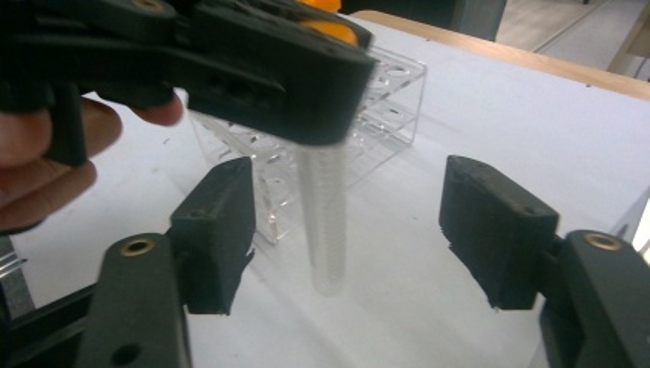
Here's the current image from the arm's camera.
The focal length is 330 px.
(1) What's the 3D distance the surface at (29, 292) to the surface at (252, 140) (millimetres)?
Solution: 167 millimetres
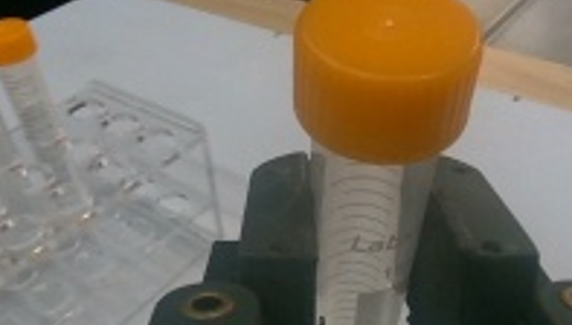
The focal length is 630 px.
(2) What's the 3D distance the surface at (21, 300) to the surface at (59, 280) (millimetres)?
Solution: 17 millimetres
